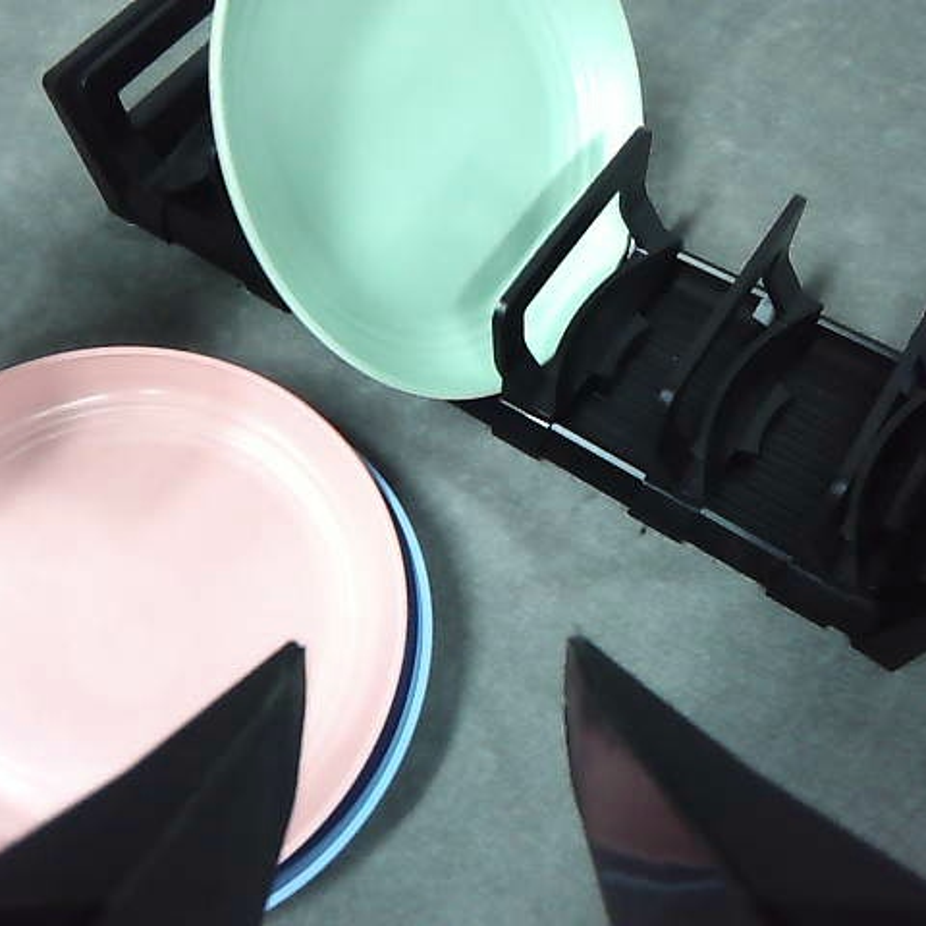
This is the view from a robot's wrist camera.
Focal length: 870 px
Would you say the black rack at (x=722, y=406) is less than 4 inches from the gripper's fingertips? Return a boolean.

false

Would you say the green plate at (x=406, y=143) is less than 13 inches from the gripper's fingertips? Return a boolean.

true

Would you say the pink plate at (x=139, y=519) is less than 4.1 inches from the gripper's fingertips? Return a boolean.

false

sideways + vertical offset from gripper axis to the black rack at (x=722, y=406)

right 4.3 inches, down 1.1 inches

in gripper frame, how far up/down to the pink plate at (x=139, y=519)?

down 3.0 inches

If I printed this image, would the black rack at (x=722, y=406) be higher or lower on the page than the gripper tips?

higher

